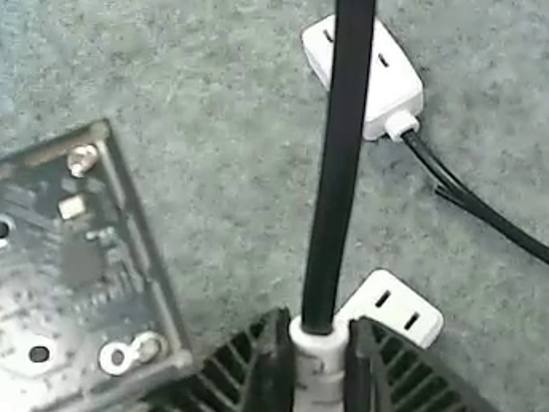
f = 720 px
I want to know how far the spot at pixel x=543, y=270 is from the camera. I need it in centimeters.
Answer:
Roughly 25.4 cm.
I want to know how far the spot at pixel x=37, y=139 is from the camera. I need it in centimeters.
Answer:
Roughly 29.9 cm.
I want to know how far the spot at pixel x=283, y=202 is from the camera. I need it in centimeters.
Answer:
Roughly 27.6 cm.
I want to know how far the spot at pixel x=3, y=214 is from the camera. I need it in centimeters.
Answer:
Roughly 10.5 cm.
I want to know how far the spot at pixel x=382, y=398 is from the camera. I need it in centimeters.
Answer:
Roughly 10.6 cm.
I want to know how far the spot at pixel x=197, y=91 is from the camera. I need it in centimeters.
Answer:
Roughly 30.0 cm.
